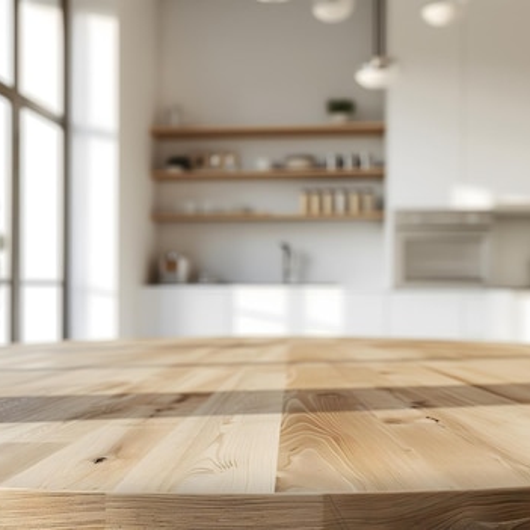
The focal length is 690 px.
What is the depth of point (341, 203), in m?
4.680
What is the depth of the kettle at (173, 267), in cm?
472.3
